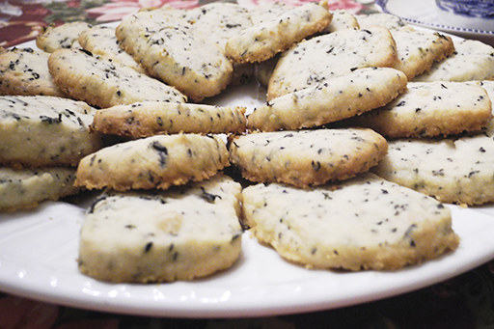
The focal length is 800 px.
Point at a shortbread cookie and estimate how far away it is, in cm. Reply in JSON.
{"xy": [350, 223], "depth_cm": 23.3}
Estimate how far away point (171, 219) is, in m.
0.23
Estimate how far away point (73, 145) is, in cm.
25.9
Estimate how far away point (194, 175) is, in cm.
24.7
